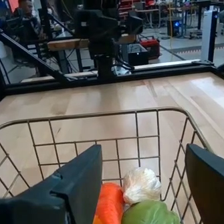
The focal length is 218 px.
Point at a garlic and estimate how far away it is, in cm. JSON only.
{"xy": [140, 183], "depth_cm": 19.7}
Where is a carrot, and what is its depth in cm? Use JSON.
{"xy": [109, 206], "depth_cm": 17.6}
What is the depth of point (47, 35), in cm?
253.5
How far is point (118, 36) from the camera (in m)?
0.556
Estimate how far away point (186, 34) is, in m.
4.291
